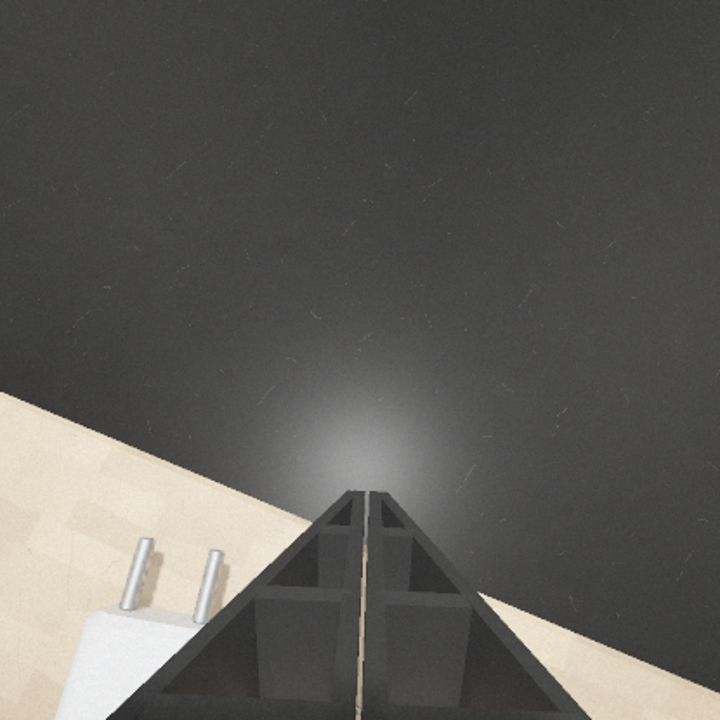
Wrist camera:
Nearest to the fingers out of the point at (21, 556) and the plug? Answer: the plug
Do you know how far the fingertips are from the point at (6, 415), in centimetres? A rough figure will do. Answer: 12 cm
